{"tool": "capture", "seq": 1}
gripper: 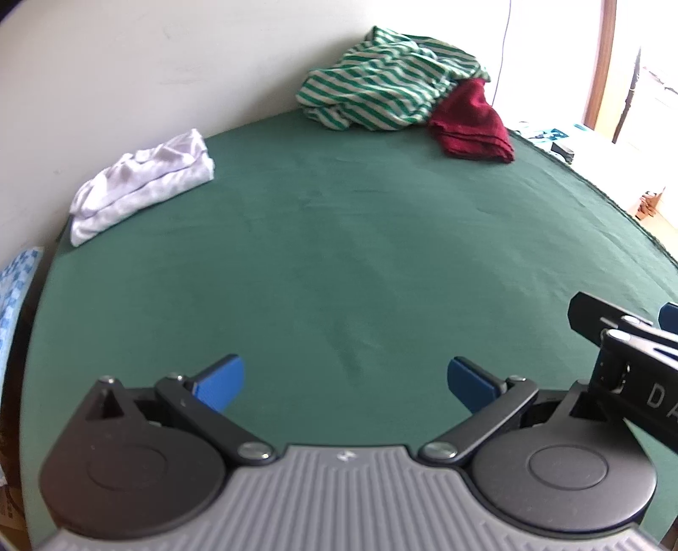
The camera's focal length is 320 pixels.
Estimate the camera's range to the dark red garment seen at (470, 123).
426 mm

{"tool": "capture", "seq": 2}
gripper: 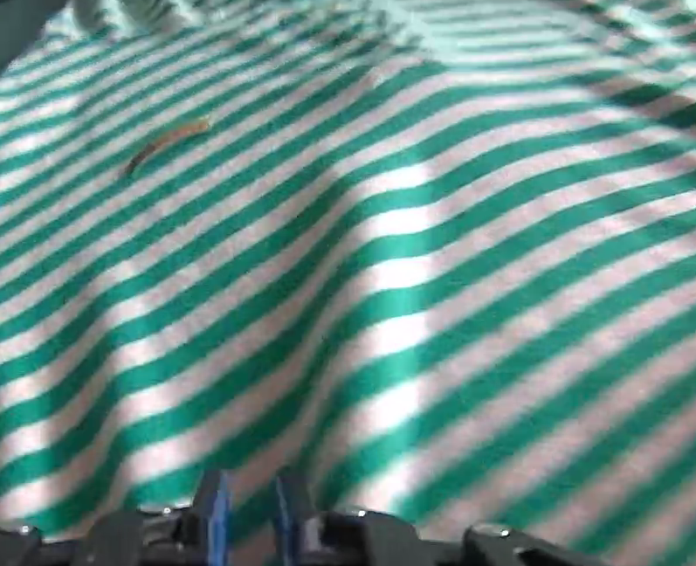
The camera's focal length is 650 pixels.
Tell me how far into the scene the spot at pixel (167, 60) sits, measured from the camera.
341 mm

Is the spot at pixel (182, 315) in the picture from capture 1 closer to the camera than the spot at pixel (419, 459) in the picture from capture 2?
nope

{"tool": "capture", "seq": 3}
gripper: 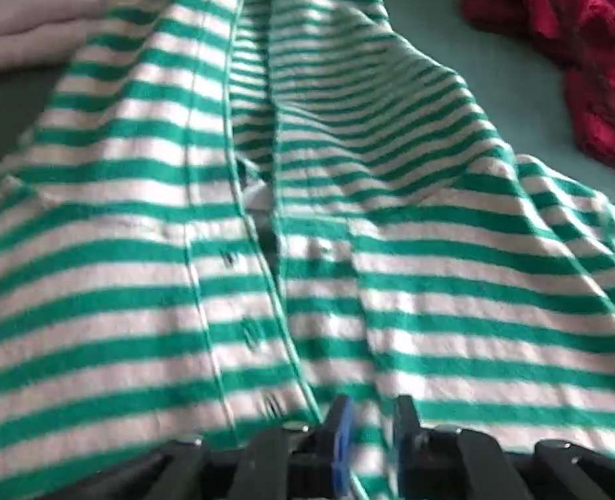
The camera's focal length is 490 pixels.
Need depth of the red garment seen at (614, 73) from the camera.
342 mm

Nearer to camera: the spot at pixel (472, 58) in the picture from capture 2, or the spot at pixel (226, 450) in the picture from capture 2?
the spot at pixel (226, 450) in the picture from capture 2

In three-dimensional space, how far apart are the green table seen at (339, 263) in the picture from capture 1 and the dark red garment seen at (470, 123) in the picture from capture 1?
338 mm

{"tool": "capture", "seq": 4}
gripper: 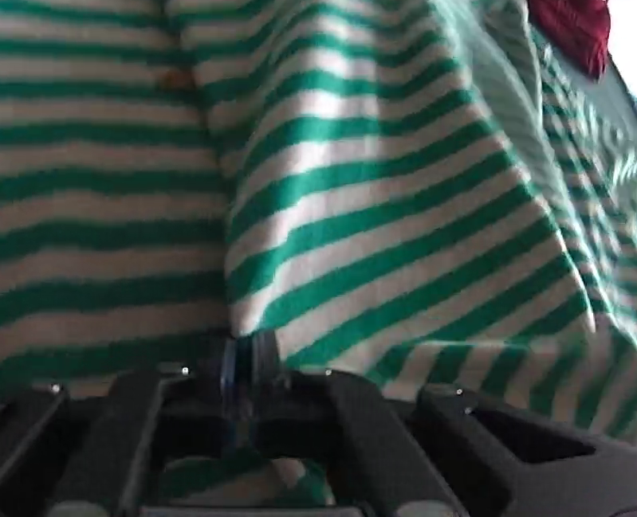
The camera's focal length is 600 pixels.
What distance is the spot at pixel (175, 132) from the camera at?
213 mm

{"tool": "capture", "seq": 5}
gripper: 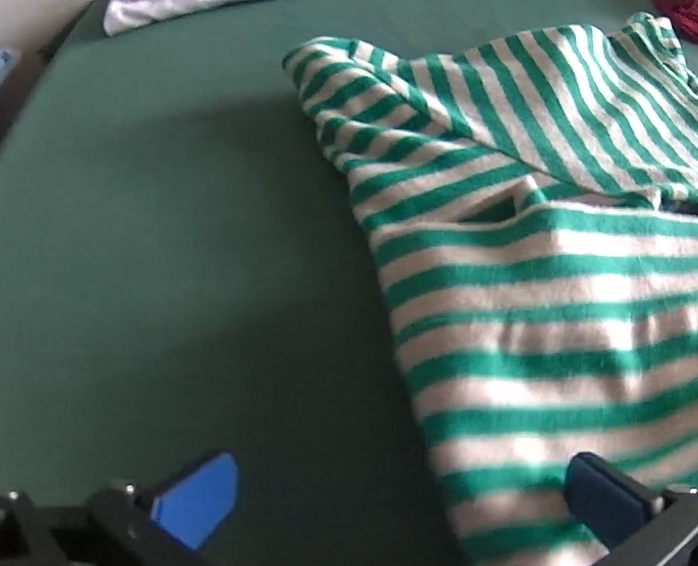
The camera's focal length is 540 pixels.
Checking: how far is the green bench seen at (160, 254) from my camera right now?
255 mm

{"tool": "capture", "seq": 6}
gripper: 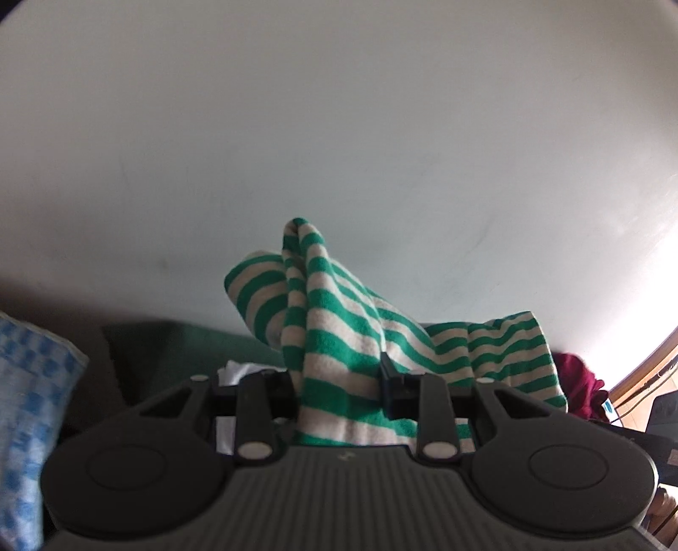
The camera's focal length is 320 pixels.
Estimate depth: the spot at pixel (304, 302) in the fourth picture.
201 mm

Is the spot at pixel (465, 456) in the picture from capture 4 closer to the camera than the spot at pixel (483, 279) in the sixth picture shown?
yep

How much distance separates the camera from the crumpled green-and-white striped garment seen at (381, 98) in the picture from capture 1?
432 mm

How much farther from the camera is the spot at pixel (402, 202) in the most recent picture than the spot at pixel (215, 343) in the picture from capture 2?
56 mm

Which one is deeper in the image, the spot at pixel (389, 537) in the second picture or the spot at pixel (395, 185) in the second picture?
the spot at pixel (395, 185) in the second picture

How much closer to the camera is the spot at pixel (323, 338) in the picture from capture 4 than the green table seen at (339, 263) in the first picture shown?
85 mm

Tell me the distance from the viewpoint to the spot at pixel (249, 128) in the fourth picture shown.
220 mm

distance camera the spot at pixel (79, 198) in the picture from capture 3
229 mm

